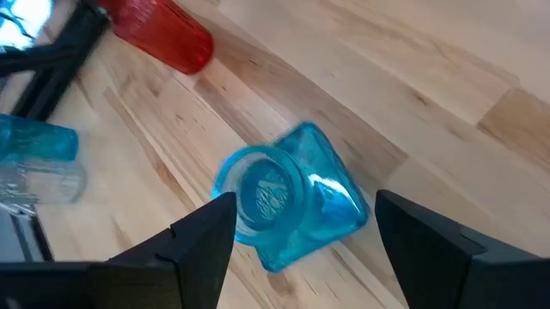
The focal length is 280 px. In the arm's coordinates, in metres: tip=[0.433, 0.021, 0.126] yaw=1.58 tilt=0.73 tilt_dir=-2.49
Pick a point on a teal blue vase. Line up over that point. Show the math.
Teal blue vase: pixel (288, 197)
Going straight down, the gripper lands at: (340, 204)
Offset right in the image ≈ -0.017 m
Offset up in the image ≈ 0.003 m
Image right, in the arm's axes = (cos(yaw), sin(yaw)) = (cos(1.58), sin(1.58)) = (-0.009, 1.000)
Image up, in the arm's axes = (-sin(yaw), cos(yaw)) = (-1.000, -0.009)
Move = offset right × image right + offset up × image up = -0.017 × (-0.009, 1.000) + 0.003 × (-1.000, -0.009) = (-0.003, -0.017) m
Goal = tip + move = (0.433, 0.021) + (-0.003, -0.017) = (0.430, 0.004) m
Distance to move = √((-0.003)² + (-0.017)²) = 0.017 m
Already lined up (within 0.02 m)? 0.017 < 0.02, so yes
